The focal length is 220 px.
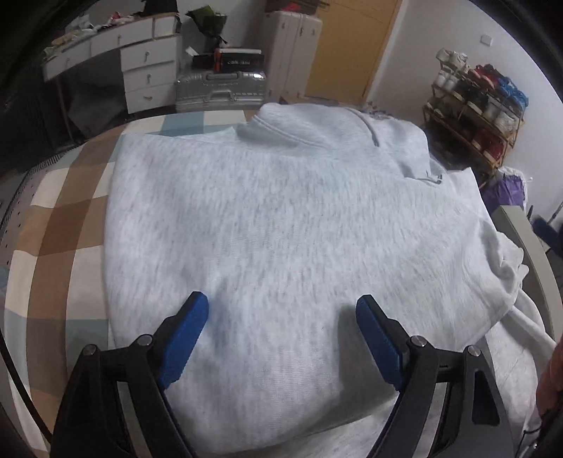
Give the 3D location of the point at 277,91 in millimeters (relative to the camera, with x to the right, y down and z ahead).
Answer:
(-31, -861, 1033)

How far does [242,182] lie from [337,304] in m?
0.10

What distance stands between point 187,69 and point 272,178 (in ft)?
3.56

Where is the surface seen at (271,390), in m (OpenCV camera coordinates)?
(-0.006, 0.072, 0.087)

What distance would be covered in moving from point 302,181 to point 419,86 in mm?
1746

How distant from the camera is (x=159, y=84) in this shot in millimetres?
795

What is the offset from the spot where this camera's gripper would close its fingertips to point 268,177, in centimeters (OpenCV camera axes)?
(-1.0, -8.1, 2.1)

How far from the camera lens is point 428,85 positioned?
3.192 ft

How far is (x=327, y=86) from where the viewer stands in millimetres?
1438

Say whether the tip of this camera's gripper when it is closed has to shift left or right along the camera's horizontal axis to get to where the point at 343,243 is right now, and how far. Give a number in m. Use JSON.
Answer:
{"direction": "right", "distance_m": 0.040}

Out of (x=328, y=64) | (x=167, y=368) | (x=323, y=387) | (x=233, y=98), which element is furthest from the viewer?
(x=328, y=64)

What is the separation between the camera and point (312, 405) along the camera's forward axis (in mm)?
84

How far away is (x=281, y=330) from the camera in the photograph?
4.06 inches

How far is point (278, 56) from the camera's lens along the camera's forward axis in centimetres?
85.3

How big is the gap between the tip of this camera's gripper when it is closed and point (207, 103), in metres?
1.04

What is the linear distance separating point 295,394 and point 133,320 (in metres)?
0.09

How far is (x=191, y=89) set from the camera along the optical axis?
753mm

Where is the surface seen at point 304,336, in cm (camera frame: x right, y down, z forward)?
(1.1, 4.8, 10.3)

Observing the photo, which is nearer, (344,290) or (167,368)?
(167,368)

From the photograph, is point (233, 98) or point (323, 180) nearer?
point (323, 180)

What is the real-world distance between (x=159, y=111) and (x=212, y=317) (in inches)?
51.98

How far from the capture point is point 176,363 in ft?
0.22

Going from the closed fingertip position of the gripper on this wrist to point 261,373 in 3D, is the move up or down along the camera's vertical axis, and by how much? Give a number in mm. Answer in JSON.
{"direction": "down", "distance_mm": 29}

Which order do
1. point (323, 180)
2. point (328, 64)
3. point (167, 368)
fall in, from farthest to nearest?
point (328, 64) > point (323, 180) > point (167, 368)

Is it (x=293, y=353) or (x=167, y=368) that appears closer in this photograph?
(x=167, y=368)

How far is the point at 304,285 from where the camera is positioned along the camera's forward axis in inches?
4.67

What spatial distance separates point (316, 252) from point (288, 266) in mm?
21
